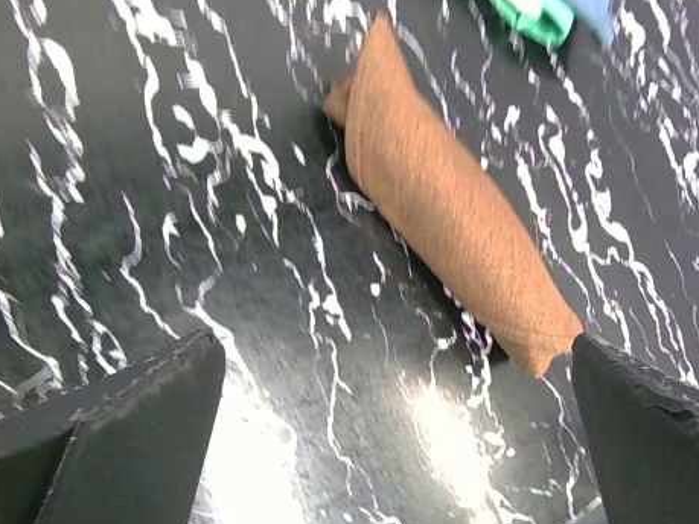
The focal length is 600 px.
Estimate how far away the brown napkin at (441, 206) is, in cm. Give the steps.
Actual size ≈ 21.1 cm
Opposite edges: (354, 72), (546, 367)
Size in pixels = √((546 - 354)² + (367 - 72)²) = 352 px
Distance = focal length × actual size / size in pixels = 600 × 21.1 / 352 = 36.0 cm
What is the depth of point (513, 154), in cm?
45.5
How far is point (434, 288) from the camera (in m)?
0.39
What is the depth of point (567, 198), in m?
0.47
